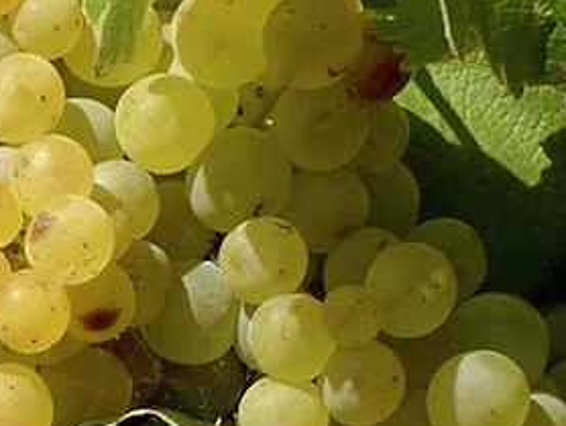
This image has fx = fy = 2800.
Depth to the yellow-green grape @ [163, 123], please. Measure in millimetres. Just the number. 420
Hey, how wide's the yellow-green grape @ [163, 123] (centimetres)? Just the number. 1.5
